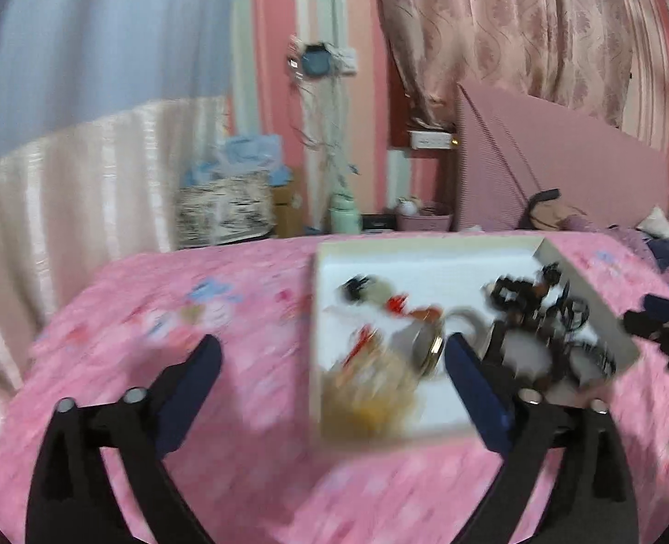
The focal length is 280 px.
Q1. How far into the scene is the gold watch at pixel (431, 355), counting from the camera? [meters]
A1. 0.198 meters

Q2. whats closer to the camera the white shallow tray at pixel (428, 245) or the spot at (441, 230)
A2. the white shallow tray at pixel (428, 245)

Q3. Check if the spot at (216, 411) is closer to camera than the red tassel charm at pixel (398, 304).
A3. yes

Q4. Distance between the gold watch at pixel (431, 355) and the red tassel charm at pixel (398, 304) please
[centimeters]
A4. 8.7 centimeters

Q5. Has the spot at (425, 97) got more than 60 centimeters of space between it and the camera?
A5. yes

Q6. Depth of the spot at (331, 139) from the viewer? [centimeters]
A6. 89.5 centimeters

